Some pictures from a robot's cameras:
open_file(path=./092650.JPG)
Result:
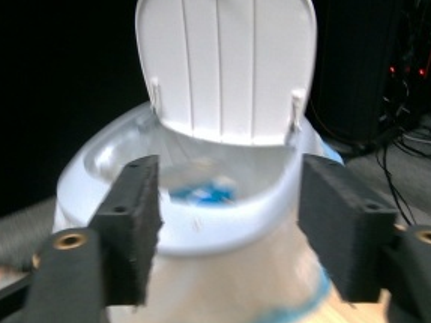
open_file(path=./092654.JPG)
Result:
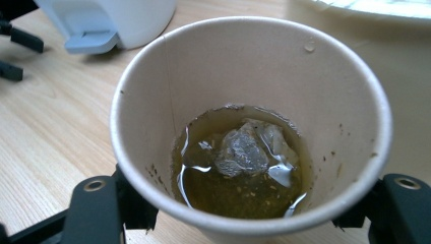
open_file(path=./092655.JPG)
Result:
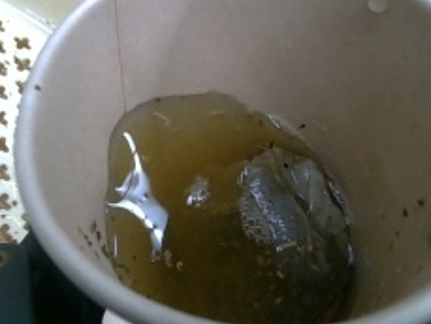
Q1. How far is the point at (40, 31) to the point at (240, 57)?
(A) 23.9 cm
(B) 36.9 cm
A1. A

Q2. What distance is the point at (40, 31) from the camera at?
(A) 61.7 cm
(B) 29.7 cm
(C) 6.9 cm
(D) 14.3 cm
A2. B

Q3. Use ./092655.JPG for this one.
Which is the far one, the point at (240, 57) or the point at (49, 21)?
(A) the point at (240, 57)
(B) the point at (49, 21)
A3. B

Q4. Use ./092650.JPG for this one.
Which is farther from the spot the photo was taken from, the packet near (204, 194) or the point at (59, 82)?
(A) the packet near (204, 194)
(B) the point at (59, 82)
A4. B

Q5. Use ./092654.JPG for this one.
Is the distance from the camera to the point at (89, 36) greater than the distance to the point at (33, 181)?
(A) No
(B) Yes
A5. B

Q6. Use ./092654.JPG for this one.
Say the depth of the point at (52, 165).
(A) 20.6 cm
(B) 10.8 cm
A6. A

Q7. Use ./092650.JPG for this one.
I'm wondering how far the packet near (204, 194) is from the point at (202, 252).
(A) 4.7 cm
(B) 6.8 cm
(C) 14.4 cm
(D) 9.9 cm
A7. C

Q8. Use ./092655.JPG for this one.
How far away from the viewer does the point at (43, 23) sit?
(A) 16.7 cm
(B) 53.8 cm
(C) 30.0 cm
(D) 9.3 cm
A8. C

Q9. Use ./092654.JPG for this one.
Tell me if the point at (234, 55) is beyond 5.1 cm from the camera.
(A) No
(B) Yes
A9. B

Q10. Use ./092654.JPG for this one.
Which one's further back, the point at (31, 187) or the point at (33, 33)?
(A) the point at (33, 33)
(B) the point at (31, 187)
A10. A

